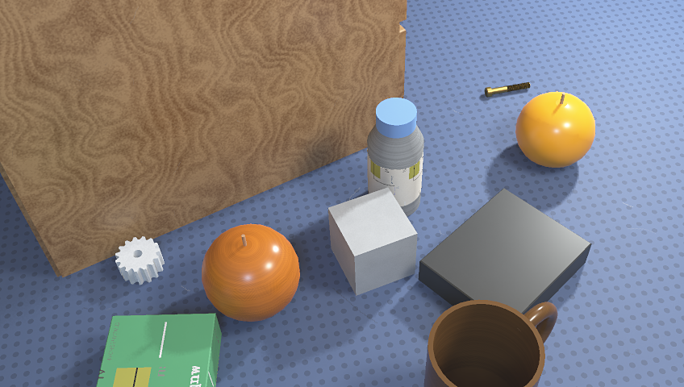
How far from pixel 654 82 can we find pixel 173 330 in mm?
494

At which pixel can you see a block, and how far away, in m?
(373, 240), 0.532 m

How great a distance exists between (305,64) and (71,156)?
7.06 inches

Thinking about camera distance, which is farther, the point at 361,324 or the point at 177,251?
the point at 177,251

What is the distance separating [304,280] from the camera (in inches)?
22.49

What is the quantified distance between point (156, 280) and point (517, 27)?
0.444m

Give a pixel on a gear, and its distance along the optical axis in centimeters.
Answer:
[139, 260], 56.8 centimeters

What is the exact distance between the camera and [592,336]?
1.740 ft

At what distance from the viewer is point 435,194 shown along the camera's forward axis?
2.047 feet

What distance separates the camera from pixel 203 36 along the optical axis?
0.501 meters

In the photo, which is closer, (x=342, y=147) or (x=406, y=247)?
(x=406, y=247)

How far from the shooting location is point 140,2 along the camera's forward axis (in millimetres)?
461

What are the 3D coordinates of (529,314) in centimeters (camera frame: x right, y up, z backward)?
(11.5, -7.4, -46.0)

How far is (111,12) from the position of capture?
0.456m

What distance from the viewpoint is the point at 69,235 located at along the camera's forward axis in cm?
55.6

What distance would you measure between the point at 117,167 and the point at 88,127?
4.4 centimetres

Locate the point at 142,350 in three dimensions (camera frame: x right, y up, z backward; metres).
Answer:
(-0.133, -0.105, -0.503)

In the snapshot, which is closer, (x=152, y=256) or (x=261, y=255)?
(x=261, y=255)

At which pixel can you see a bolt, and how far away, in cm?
(506,89), 69.9 cm

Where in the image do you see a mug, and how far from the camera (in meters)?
(488, 345), 0.489 meters

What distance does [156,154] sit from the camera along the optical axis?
0.547 m
